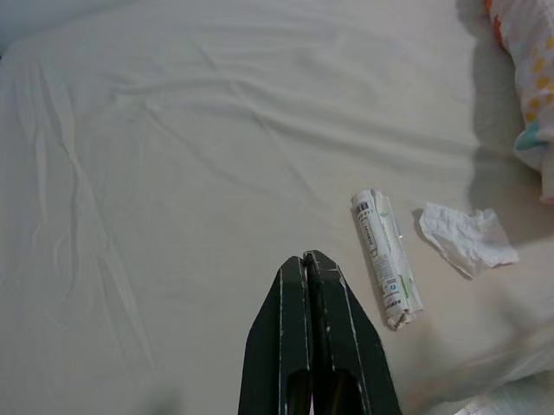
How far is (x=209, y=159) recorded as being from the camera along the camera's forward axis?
0.460 meters

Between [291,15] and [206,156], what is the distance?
0.362m

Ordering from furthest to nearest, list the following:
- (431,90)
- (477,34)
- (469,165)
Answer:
(477,34) → (431,90) → (469,165)

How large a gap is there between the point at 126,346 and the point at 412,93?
0.464 meters

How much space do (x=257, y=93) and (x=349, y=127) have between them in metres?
0.151

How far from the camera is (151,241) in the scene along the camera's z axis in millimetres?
402

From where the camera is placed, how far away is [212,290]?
14.20 inches

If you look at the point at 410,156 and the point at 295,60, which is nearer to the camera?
the point at 410,156

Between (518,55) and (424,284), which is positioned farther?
(518,55)

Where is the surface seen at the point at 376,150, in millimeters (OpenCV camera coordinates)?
(119, -73, 435)

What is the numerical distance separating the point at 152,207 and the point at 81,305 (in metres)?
0.130

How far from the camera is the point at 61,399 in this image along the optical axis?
0.320 metres

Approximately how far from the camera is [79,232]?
0.421m

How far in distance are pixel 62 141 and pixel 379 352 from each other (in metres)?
0.576

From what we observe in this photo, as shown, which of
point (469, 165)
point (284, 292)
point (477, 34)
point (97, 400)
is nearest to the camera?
point (284, 292)

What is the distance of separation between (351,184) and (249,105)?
0.200m

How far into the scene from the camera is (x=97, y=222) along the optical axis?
42.6 centimetres

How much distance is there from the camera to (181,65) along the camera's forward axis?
0.589m

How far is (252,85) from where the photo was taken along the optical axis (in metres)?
0.533

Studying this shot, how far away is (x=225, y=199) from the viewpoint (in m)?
0.421

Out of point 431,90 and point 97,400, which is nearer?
point 97,400

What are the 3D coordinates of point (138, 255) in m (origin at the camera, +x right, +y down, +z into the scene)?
(-0.157, 0.050, 0.393)

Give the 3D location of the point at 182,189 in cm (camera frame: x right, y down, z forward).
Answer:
(-12.1, -2.6, 43.8)
